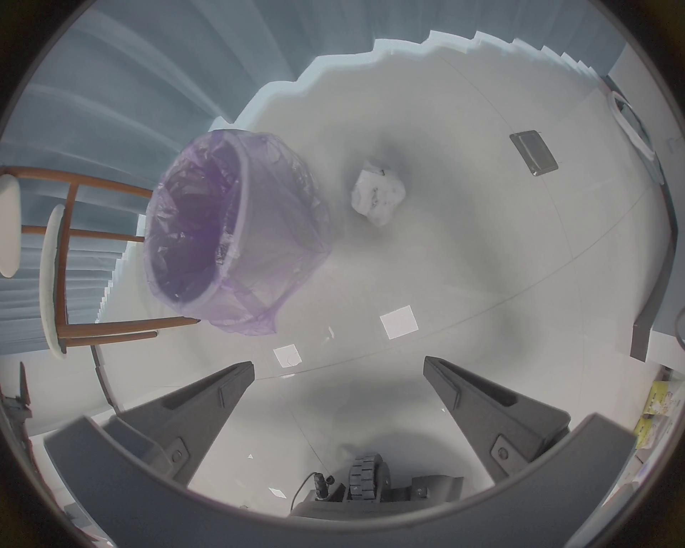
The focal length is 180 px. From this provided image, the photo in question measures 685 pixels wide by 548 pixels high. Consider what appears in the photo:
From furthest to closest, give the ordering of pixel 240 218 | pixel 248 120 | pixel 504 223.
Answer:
pixel 248 120
pixel 504 223
pixel 240 218

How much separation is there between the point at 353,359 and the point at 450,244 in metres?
0.303

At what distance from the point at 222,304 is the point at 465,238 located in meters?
0.407

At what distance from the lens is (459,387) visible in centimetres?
6.3

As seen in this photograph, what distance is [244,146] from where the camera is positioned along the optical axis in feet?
0.498

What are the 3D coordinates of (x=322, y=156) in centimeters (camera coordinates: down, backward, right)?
(-26.8, -38.0, -4.3)

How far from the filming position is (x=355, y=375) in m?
0.365

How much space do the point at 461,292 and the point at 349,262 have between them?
0.230m

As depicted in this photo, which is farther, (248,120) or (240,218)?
(248,120)

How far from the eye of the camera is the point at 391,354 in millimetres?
348

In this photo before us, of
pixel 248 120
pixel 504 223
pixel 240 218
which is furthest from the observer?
pixel 248 120

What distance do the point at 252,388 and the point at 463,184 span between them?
2.383 feet

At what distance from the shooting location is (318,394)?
15.20 inches

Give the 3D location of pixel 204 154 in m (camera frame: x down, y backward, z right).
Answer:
(-0.153, -0.177, -0.176)

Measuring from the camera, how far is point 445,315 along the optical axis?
325mm

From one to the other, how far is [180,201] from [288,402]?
0.492 m

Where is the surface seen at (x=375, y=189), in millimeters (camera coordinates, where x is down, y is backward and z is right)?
(-141, -292, 58)

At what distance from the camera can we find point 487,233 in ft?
0.998

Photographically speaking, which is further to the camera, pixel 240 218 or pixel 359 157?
pixel 359 157

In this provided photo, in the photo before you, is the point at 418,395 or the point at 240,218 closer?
the point at 240,218

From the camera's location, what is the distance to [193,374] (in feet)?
1.641

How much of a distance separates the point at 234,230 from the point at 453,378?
0.190 metres

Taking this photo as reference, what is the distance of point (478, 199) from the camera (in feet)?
1.008
